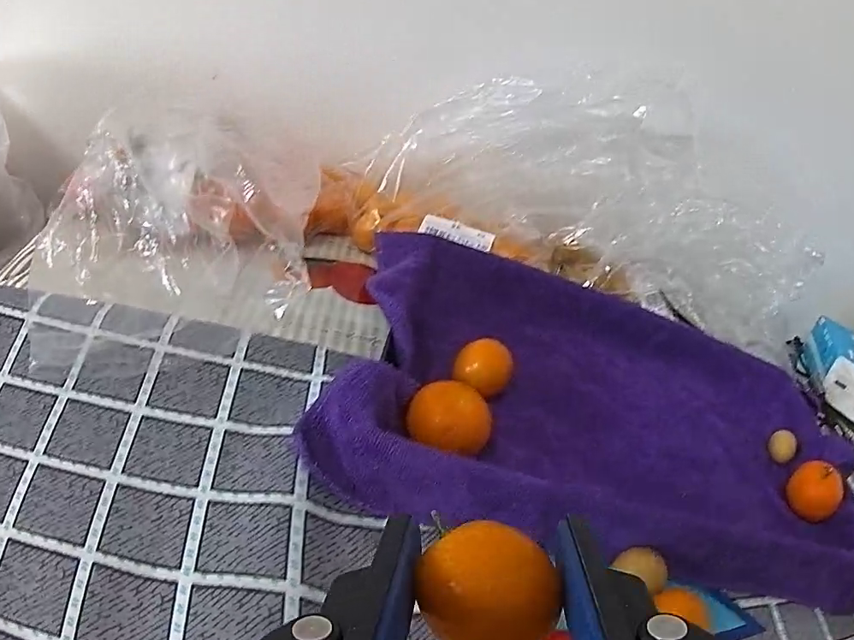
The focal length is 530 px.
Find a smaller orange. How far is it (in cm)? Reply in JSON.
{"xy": [483, 362], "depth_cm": 28.1}
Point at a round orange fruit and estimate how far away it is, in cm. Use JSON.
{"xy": [816, 489], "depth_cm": 30.0}
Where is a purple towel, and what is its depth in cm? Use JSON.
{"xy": [635, 423], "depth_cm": 32.9}
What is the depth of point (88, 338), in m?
0.213
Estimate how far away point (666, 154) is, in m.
0.442
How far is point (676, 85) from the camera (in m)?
0.419
